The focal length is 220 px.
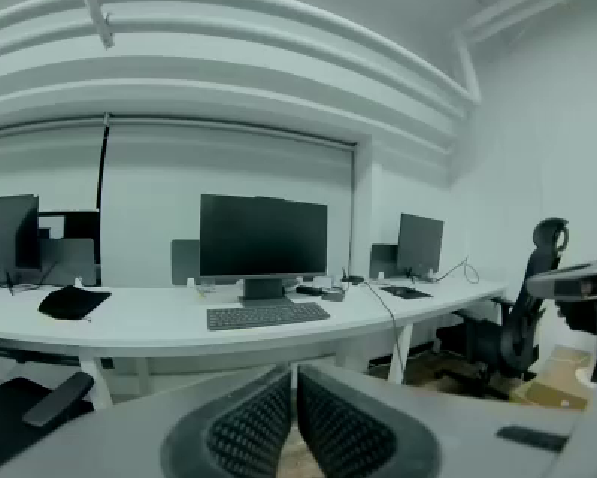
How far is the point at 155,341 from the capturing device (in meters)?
0.528

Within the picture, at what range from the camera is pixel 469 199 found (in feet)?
5.804

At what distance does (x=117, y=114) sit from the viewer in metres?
1.112

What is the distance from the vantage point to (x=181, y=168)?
4.280ft

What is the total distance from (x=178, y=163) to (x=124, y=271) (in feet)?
2.477

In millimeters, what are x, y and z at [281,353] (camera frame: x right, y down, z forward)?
(-122, 824, 1506)

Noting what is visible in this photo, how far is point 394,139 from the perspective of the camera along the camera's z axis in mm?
1690

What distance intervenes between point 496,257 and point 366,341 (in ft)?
4.239

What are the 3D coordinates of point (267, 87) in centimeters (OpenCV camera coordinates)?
(-19.2, -98.2, 131.0)

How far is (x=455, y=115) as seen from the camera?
57.19 inches

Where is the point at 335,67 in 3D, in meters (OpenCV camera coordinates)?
(0.251, -1.168, 1.338)

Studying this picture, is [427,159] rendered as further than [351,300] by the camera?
Yes

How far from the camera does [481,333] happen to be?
104.2 cm

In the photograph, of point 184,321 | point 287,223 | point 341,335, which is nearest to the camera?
point 184,321

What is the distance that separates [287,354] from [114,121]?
6.501ft

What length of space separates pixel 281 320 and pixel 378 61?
1845 millimetres

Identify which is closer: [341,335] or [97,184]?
[341,335]

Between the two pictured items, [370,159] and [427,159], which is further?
[427,159]

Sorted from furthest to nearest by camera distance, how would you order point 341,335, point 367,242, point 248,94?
1. point 367,242
2. point 248,94
3. point 341,335

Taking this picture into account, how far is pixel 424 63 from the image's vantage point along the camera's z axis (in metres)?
1.062

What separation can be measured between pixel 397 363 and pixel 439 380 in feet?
3.154

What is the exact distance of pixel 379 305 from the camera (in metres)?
0.955

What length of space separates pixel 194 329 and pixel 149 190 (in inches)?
40.93
